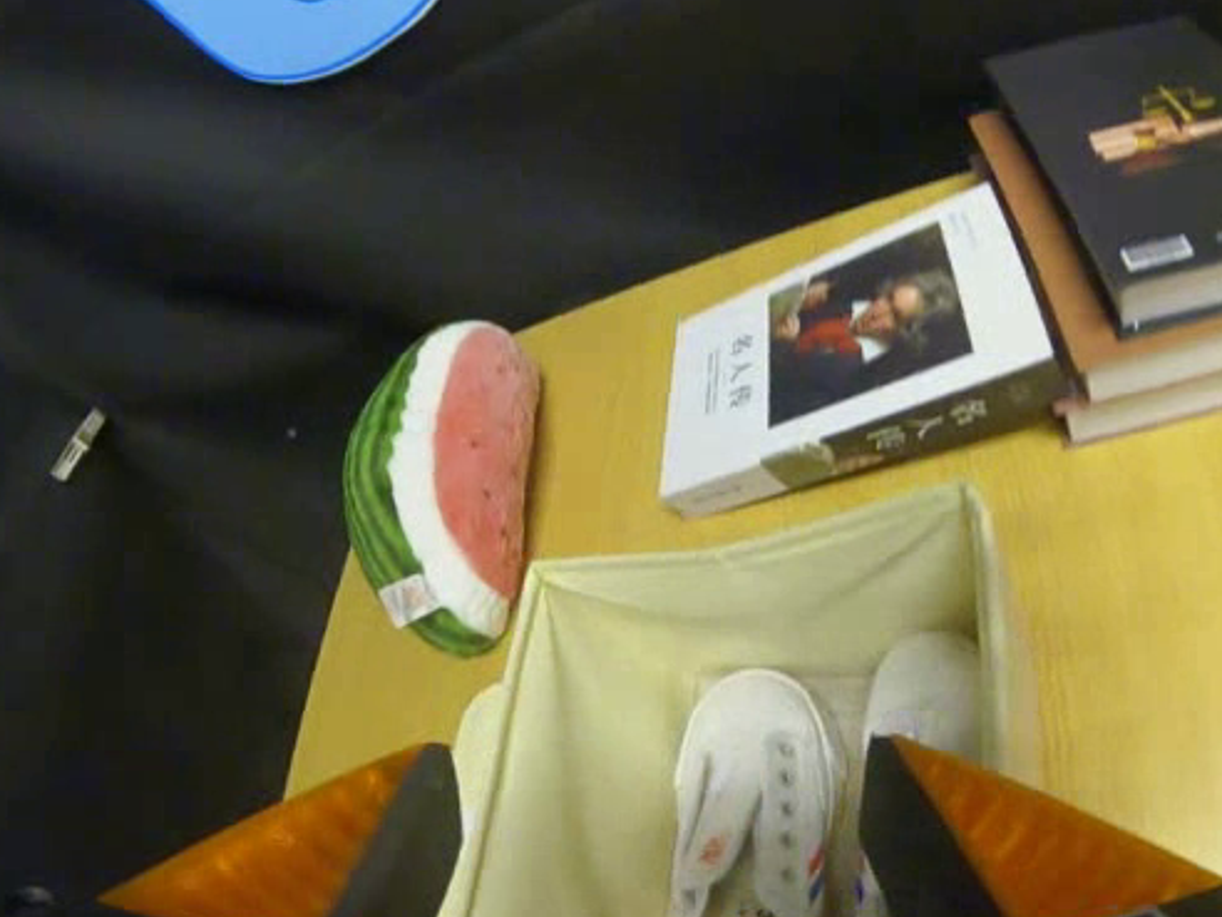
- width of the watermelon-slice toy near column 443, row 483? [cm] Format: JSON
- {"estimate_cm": 14.0}
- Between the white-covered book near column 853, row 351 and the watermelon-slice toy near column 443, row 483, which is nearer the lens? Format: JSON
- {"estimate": "white-covered book"}
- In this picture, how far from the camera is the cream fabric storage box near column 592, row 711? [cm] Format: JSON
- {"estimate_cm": 35.9}
